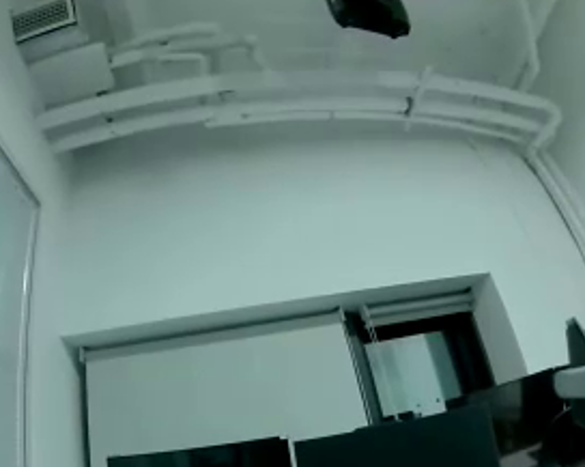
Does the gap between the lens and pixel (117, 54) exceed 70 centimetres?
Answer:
Yep.
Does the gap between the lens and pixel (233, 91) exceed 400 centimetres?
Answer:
Nope.
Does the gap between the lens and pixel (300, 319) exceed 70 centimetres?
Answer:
Yep.
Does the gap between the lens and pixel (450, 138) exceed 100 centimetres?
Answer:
Yep.
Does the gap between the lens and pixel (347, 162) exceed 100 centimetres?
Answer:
Yep.
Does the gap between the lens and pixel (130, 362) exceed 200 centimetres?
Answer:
Nope.
